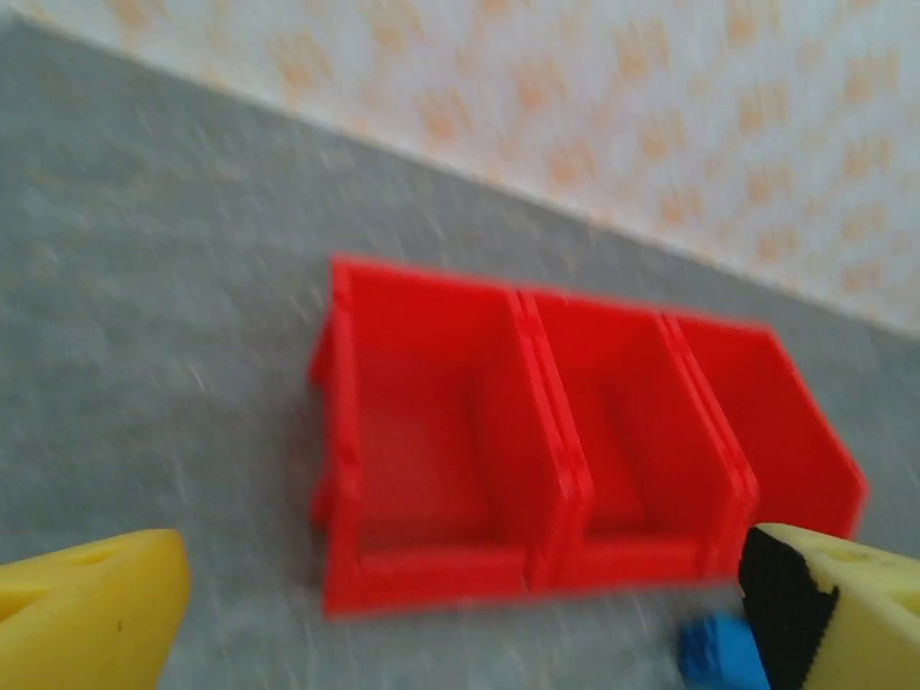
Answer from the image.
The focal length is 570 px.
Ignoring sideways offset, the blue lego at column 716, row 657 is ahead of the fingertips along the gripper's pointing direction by 14.0 centimetres.
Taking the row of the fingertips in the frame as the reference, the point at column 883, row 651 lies below it.
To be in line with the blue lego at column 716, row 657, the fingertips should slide 14.5 centimetres right.
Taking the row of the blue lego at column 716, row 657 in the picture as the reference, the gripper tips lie above it.
